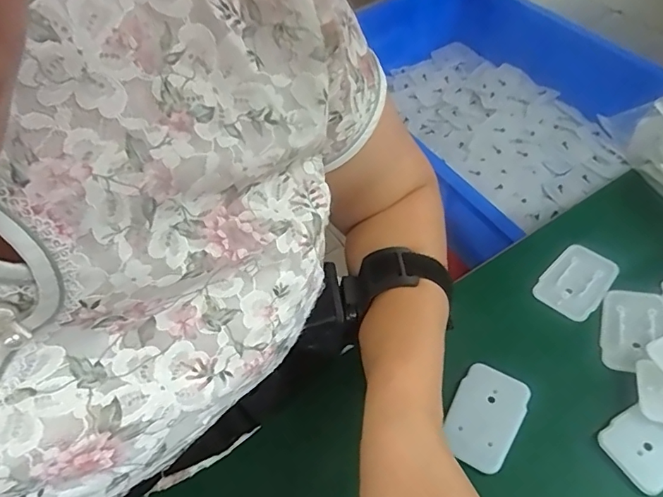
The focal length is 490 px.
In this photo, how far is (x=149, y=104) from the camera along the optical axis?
18.5 centimetres

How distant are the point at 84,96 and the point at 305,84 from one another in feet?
0.291

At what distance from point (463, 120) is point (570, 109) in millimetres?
178

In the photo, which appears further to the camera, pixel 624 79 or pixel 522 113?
pixel 522 113

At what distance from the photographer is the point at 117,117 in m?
0.179

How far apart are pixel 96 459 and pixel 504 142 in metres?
0.719

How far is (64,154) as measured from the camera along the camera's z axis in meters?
0.168

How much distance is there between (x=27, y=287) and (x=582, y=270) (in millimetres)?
380

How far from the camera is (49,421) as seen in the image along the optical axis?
0.193m

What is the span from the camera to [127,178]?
0.566 ft

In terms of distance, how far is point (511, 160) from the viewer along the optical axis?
0.756m

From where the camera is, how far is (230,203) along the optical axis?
0.729 feet

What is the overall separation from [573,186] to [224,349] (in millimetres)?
669

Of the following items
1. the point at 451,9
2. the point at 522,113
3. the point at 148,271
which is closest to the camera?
the point at 148,271

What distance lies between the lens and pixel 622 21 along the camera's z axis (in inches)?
61.71

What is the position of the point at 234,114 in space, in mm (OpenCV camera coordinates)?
(-40, -55, 200)

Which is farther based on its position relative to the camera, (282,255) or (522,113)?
(522,113)

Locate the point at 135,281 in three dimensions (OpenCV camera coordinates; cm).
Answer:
(-7.4, 1.3, 18.5)

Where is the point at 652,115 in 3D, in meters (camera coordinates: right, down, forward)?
(0.272, -0.113, 0.416)

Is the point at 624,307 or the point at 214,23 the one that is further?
the point at 624,307

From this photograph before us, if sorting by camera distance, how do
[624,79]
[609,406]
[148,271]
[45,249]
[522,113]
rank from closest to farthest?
[45,249], [148,271], [609,406], [624,79], [522,113]

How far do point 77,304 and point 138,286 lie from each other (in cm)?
2.2

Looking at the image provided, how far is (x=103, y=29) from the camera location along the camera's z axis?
0.171m
